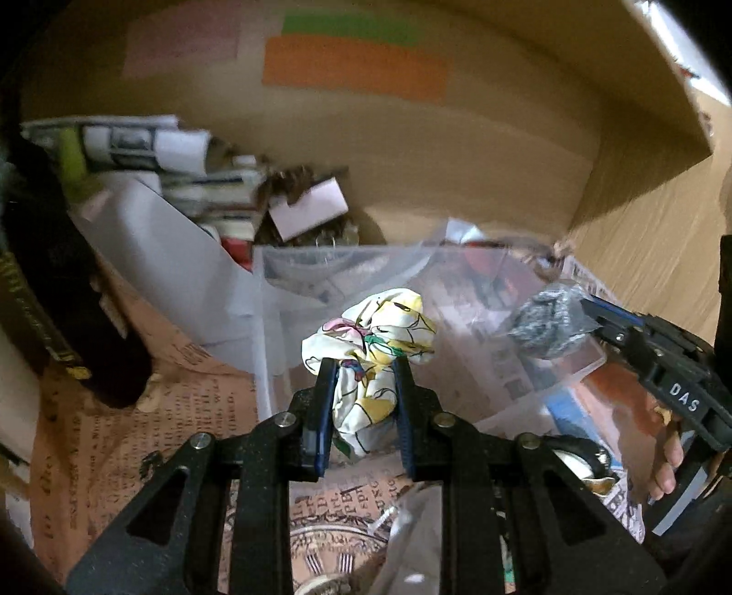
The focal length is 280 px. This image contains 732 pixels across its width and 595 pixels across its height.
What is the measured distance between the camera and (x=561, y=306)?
0.14m

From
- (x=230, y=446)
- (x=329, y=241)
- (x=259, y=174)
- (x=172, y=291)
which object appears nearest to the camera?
(x=230, y=446)

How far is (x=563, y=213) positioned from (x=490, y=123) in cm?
23.5

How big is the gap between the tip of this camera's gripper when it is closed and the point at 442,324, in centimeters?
16.5

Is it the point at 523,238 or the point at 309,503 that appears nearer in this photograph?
the point at 309,503

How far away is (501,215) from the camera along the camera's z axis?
1.269 ft

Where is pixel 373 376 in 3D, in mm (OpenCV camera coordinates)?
(3, 32, 106)

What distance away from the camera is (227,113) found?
0.744ft

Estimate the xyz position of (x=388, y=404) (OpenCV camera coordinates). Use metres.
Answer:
(0.009, 0.040, 0.098)

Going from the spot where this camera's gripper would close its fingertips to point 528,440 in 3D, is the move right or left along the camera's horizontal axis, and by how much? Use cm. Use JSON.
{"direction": "right", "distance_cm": 4.6}

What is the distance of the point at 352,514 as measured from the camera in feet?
0.45

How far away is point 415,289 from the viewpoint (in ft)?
1.01

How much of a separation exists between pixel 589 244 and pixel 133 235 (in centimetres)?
60.5

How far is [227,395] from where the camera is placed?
18.3 cm

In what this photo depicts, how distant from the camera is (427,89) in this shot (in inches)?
9.81

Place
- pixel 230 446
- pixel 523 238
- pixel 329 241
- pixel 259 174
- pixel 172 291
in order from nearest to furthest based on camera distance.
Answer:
1. pixel 230 446
2. pixel 172 291
3. pixel 259 174
4. pixel 329 241
5. pixel 523 238

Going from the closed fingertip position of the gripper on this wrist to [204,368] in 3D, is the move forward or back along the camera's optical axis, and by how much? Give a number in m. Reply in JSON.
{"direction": "forward", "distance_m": 0.048}

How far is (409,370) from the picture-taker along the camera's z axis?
4.13 inches

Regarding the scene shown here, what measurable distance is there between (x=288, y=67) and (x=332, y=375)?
0.29 meters

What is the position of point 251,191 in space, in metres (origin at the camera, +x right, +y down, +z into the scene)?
(-0.088, -0.080, 0.194)

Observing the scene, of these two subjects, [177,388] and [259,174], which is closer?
[177,388]

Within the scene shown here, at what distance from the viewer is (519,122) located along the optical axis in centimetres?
28.3

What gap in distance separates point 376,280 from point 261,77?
0.25 metres

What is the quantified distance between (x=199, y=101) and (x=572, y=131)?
50.5cm

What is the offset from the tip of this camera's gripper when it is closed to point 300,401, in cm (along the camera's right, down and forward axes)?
(-2.3, 0.3, -3.8)
